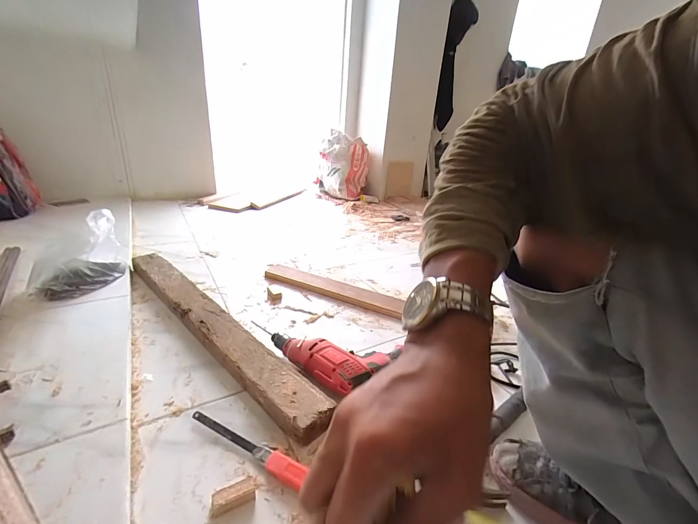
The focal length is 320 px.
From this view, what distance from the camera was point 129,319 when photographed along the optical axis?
71.3 centimetres

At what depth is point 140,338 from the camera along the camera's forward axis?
676 millimetres

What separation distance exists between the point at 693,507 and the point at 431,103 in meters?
2.081

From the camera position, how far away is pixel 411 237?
1.384m

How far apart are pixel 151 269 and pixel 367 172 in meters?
1.258

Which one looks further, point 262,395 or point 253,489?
point 262,395

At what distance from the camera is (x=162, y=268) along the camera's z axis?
88.7cm

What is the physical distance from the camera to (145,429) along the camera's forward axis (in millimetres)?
490

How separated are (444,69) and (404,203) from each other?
0.942m

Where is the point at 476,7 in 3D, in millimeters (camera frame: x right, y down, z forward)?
(853, -1698, 2163)

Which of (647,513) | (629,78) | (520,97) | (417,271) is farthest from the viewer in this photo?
(417,271)

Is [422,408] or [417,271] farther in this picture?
[417,271]

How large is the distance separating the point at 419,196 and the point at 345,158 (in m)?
0.555

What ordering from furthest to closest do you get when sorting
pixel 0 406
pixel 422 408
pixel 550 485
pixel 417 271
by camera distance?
1. pixel 417 271
2. pixel 0 406
3. pixel 550 485
4. pixel 422 408

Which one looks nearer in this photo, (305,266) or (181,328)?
(181,328)

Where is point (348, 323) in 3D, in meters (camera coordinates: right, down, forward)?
(-0.002, 0.150, 0.787)

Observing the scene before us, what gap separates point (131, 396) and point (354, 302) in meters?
0.508

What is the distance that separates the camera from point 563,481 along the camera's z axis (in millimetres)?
411

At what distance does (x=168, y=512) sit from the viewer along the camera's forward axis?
39.3 cm

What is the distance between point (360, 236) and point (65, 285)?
0.932 meters

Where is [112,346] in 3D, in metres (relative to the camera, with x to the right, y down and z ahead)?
(-0.451, 0.161, 0.616)

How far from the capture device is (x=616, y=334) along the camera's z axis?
0.922 feet

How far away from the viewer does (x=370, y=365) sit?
0.592m
